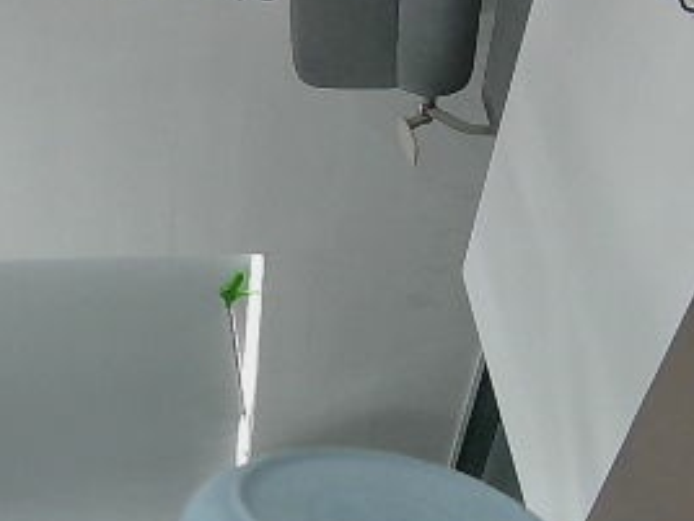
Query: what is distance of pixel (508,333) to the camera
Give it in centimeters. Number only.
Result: 161.8
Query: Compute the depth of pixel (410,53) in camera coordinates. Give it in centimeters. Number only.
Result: 270.4
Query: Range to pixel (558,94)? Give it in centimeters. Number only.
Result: 142.5
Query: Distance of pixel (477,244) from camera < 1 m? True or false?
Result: false
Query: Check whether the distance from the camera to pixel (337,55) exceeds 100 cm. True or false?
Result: true
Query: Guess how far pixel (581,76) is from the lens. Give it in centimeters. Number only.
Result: 135.1
